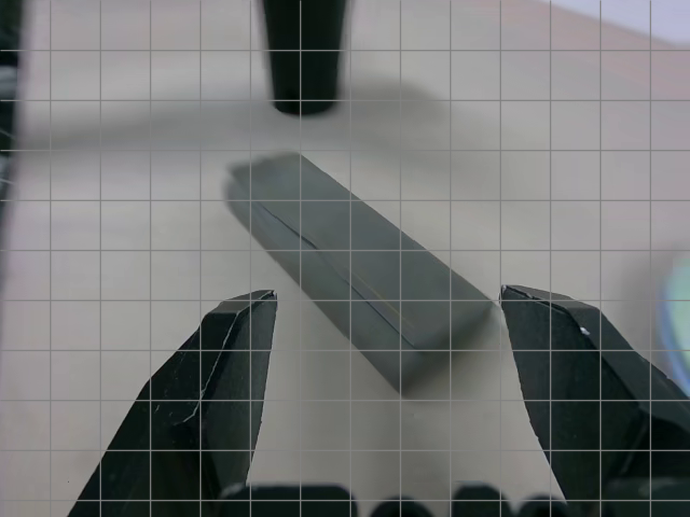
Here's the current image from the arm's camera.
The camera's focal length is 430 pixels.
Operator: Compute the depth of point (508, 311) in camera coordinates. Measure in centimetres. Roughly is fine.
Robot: Roughly 10 centimetres.
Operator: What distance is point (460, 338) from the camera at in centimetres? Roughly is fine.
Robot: The camera is 16 centimetres from point (460, 338).
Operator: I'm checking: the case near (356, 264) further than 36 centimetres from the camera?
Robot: No
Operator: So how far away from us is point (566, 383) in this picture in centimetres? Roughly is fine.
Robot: That's 7 centimetres.
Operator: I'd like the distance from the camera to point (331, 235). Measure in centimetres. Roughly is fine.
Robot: I'd estimate 19 centimetres.
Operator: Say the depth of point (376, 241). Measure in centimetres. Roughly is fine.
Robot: 19 centimetres from the camera.
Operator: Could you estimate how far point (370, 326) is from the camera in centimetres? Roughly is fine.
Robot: Around 17 centimetres.
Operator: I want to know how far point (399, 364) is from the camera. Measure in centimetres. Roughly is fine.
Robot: That's 16 centimetres.
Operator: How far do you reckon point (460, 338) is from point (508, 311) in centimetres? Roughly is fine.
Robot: Around 7 centimetres, point to point.
